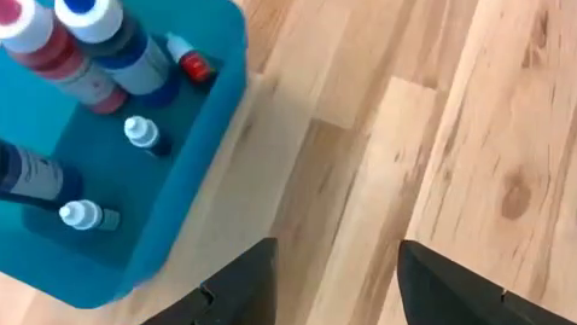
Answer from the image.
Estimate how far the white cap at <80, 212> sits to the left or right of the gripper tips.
left 14.7 centimetres

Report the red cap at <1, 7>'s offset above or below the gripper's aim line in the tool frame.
up 7.4 centimetres

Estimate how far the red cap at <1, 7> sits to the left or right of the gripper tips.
left 15.2 centimetres

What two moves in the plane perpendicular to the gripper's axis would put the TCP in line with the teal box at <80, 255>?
left 16.6 centimetres, down 7.5 centimetres

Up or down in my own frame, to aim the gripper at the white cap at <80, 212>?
down

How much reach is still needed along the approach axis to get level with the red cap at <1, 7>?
9.9 centimetres

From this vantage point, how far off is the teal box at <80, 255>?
26.4 centimetres

